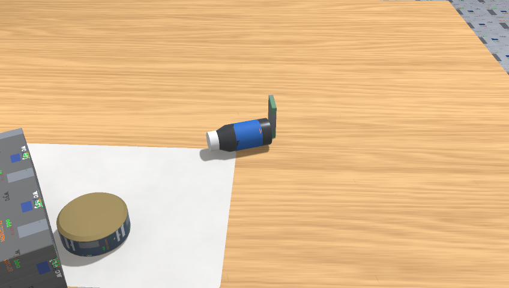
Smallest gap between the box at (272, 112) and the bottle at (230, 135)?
0.01 meters

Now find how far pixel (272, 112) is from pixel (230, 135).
0.08 meters

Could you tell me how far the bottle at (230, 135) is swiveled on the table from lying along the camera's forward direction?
72°

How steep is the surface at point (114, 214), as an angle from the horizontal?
0°

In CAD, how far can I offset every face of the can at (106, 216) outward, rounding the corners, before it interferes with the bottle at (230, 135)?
0.16 meters

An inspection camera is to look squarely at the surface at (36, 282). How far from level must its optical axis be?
0°

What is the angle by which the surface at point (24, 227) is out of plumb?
90°

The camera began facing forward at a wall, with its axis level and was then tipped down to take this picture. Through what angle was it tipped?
36°

